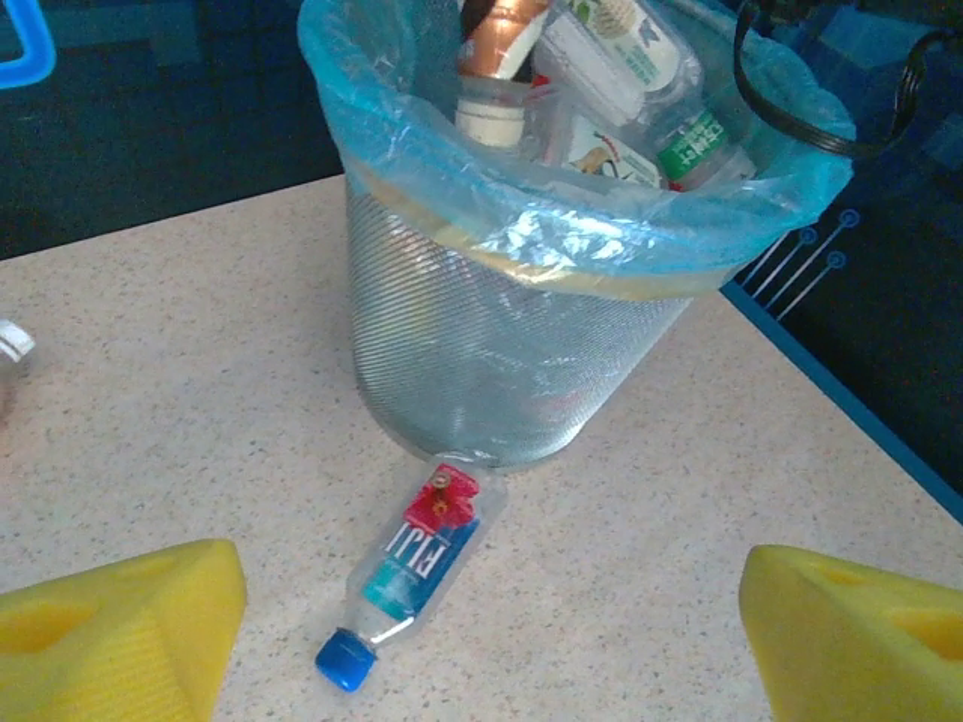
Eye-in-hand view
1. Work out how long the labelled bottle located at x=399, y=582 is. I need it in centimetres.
15.8 centimeters.
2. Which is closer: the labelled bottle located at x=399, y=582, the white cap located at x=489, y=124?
The white cap.
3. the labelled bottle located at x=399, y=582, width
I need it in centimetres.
5.2 centimeters.
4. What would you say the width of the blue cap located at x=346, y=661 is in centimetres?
2.9 centimeters.
